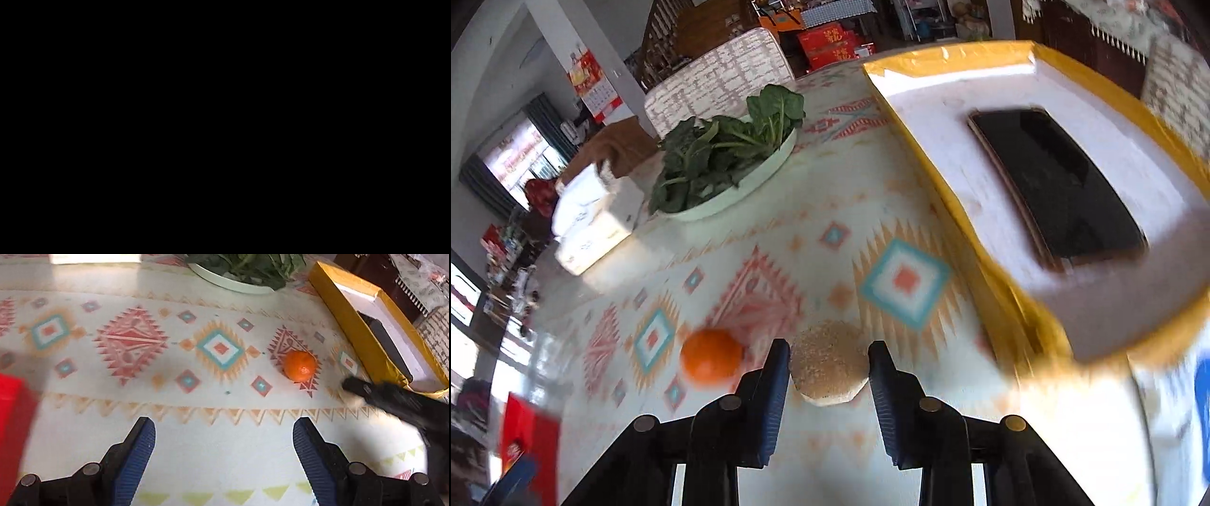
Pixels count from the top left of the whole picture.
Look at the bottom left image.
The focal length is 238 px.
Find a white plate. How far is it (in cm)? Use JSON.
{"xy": [225, 281], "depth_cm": 31.2}
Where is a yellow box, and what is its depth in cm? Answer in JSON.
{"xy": [376, 325], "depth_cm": 38.8}
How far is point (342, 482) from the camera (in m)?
0.065
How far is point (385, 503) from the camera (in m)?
0.056
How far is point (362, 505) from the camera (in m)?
0.052
